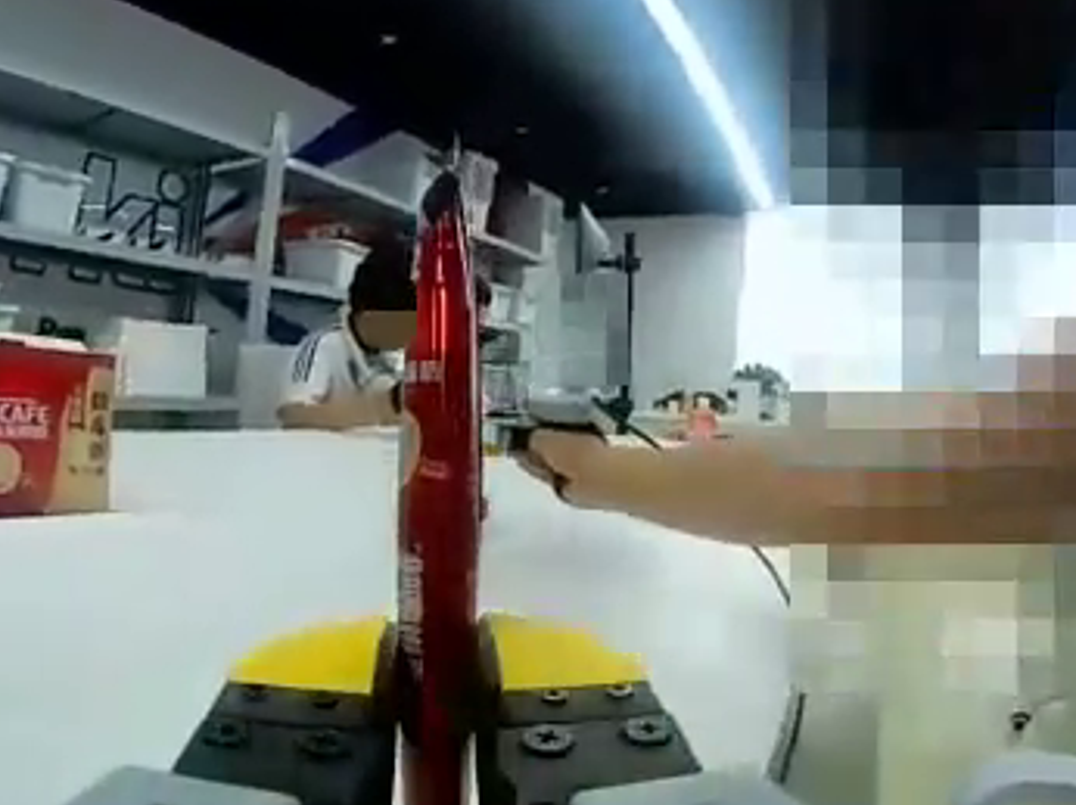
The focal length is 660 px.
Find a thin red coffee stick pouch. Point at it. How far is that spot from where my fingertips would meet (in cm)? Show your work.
Where the fingertips would meet: pixel (442, 571), depth ≈ 12.4 cm
Thin red coffee stick pouch: pixel (440, 374), depth ≈ 10.7 cm
Ahead = object depth - fingertip depth = 10.7 - 12.4 = -1.7 cm
Right of the fingertips ≈ 0.0 cm
Down from the fingertips ≈ -4.1 cm
Total distance = √(ahead² + right² + down²) = √((-1.7)² + 0.0² + (-4.1)²) = 4.4 cm
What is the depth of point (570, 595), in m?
0.53
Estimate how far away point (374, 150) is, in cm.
430.9
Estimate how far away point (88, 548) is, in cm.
48.9
